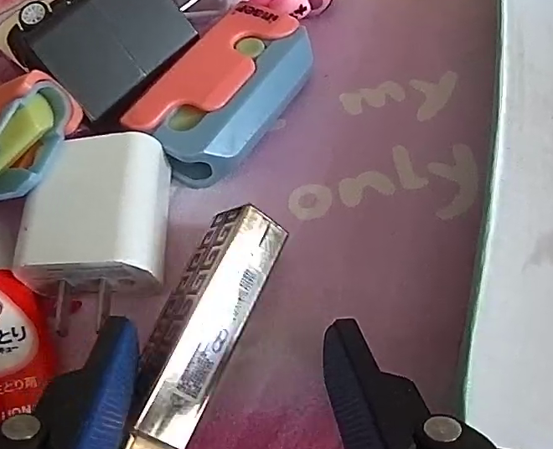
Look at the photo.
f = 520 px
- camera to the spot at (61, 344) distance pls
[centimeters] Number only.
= 13
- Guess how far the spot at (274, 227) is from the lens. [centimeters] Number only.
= 14
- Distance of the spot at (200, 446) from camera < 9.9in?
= yes
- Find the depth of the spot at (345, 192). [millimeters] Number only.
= 157
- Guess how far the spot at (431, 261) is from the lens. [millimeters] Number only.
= 144
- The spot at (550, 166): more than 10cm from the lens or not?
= yes
